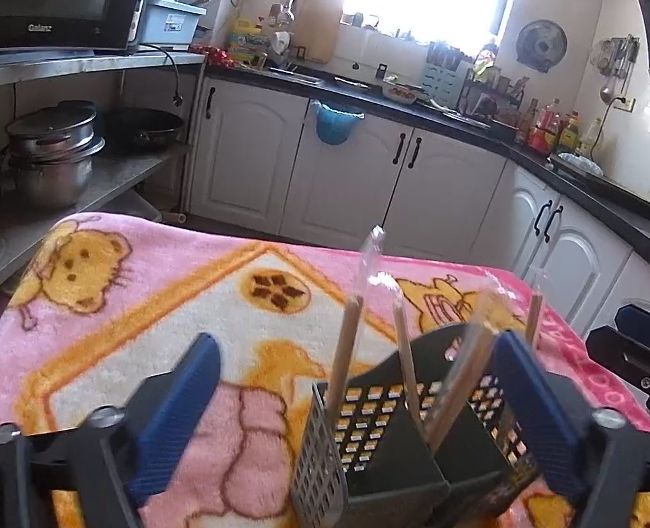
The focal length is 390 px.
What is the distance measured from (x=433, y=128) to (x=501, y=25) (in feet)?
3.195

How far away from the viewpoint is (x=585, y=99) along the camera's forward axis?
64.62 inches

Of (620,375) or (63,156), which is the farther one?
(63,156)

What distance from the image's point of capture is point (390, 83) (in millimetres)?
1668

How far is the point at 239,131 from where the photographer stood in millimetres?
1451

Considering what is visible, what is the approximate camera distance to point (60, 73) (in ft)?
1.809

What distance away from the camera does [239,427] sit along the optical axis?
30.8cm

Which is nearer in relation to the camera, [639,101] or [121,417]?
[121,417]

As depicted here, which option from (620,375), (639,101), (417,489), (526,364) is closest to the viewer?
(526,364)

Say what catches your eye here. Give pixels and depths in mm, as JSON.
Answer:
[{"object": "dark perforated utensil caddy", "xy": [403, 464], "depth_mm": 229}, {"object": "pink blanket", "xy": [111, 342], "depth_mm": 343}]

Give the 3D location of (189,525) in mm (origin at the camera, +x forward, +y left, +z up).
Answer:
(218, 97, -183)

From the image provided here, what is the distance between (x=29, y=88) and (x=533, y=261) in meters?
1.681

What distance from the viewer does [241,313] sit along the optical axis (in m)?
0.442

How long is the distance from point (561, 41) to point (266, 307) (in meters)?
2.133

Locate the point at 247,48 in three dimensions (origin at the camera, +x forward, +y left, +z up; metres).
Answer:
(1.662, 0.389, 1.028)

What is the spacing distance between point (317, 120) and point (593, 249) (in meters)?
1.014

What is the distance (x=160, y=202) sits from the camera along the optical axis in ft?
4.722

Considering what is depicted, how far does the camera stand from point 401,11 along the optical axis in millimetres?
1715
